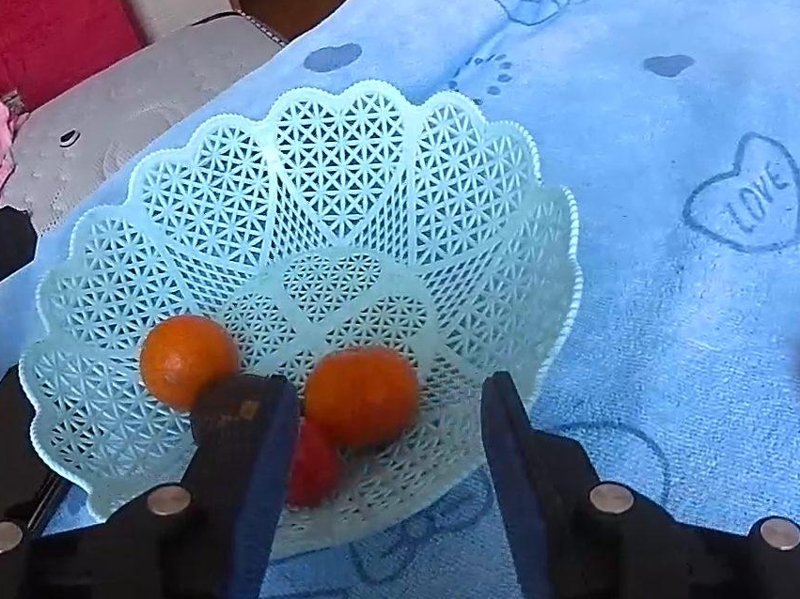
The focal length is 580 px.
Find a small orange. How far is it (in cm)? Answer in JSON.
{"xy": [360, 391], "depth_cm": 17.9}
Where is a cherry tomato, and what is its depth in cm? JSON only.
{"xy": [313, 468], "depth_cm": 16.2}
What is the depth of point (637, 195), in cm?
24.8
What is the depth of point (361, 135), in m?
0.277
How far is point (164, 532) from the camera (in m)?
0.068
